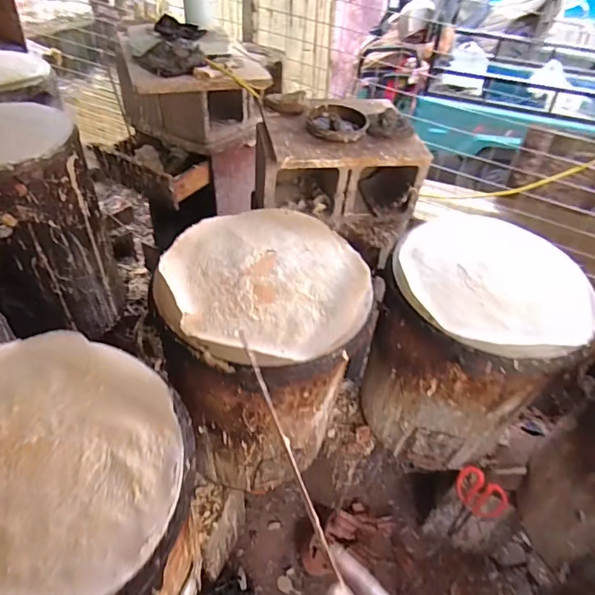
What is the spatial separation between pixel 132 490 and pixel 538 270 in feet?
2.590

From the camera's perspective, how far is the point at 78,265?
126.2cm

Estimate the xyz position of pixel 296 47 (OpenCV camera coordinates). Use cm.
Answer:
(-0.3, -85.9, 157.7)

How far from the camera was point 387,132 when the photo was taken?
103.8cm

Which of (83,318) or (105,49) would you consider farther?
(105,49)

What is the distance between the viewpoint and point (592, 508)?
818mm

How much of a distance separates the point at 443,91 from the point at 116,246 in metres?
1.778

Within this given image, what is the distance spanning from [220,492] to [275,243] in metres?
0.574

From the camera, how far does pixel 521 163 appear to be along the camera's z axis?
53.40 inches

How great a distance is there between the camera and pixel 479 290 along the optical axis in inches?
32.89

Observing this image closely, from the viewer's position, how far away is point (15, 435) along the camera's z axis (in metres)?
0.553

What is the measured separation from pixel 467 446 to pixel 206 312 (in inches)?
26.20

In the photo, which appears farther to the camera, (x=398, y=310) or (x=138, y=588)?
(x=398, y=310)

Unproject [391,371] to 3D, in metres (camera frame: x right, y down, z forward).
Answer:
(0.197, 0.155, 0.965)

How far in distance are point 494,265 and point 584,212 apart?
0.669 m

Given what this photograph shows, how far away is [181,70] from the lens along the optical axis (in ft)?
3.750

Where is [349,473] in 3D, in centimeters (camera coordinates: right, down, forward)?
(12.9, 43.7, 113.8)

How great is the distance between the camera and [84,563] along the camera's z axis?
1.564 ft

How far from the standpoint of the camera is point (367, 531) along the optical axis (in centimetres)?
133.4

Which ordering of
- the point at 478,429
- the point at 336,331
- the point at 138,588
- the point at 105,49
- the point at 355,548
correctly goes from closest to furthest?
the point at 138,588 → the point at 336,331 → the point at 478,429 → the point at 355,548 → the point at 105,49

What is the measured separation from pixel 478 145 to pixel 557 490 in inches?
65.71

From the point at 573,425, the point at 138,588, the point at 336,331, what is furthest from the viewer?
the point at 573,425

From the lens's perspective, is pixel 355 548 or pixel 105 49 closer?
pixel 355 548
